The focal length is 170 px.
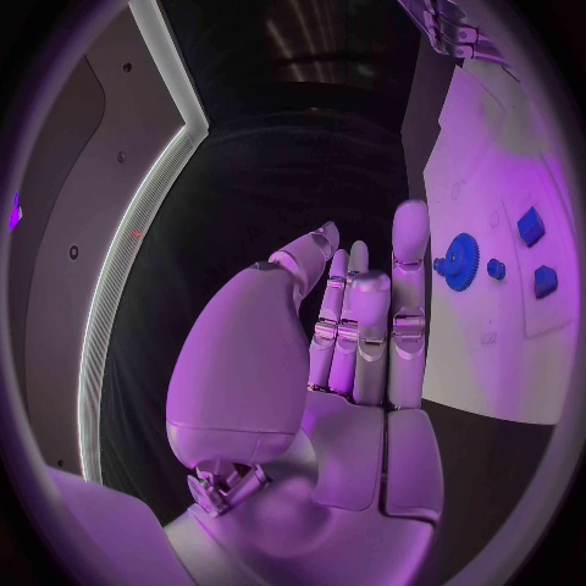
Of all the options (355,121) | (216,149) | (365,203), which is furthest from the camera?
(216,149)

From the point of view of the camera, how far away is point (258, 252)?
60.6 centimetres

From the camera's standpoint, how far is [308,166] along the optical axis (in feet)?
2.198

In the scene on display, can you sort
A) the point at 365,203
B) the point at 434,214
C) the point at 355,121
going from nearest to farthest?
1. the point at 434,214
2. the point at 365,203
3. the point at 355,121

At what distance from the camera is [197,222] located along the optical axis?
72.9cm

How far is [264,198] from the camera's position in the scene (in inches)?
26.44

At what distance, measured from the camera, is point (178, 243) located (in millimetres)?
716

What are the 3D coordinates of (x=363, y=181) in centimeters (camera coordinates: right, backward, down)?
(28.3, -59.0, -37.0)

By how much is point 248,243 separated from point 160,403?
0.711 meters

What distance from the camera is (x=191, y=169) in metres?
0.921

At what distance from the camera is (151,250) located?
29.85 inches

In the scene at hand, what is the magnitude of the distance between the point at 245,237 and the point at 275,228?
0.126m

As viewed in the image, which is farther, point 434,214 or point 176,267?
point 176,267

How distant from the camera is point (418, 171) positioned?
296 millimetres

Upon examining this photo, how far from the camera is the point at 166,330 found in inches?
23.68

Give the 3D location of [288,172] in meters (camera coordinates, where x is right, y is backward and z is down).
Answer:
(-0.031, -0.685, -0.443)

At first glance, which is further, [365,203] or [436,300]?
[365,203]

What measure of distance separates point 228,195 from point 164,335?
620 mm

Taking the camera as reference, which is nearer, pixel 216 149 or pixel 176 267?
pixel 176 267

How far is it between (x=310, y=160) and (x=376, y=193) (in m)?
0.332

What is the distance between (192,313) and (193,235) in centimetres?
32.9

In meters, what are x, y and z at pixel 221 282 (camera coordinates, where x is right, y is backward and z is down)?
(-0.293, -0.613, -0.030)

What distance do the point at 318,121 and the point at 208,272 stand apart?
90.2 centimetres
